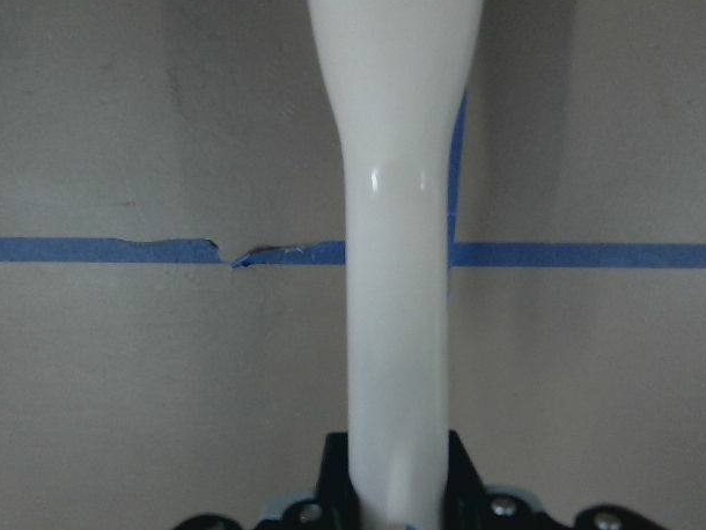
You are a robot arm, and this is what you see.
[request] Along the viewing direction, how far away is the spot at <669, 301> in cm?
[reply] 20.8 cm
[request] Relative to the camera, is the spot at <546, 265> farther off than the spot at <440, 472>? (Y/N)
[reply] Y
[request] Where along the depth axis is the spot at <295, 185>, counting from the camera in cm?
[reply] 19.2 cm
[request] Camera-to-spot at <82, 169> range in cm?
[reply] 19.1 cm
[request] Depth estimate for the spot at <363, 296>, please. Measure in cm.
[reply] 12.5 cm
